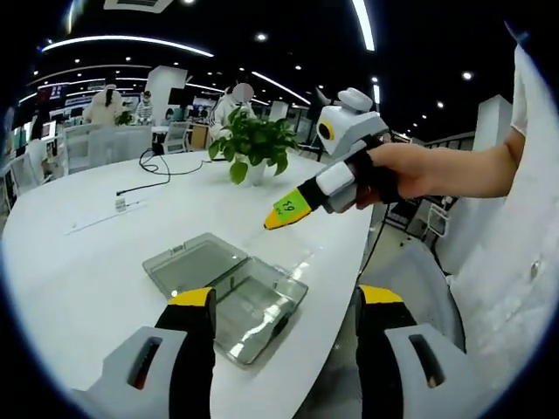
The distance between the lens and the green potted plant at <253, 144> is 656 mm.
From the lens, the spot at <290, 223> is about 183 mm away.
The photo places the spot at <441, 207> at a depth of 1977 mm.
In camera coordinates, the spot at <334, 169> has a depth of 164 mm.
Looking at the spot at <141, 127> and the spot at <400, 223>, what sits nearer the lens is the spot at <141, 127>.
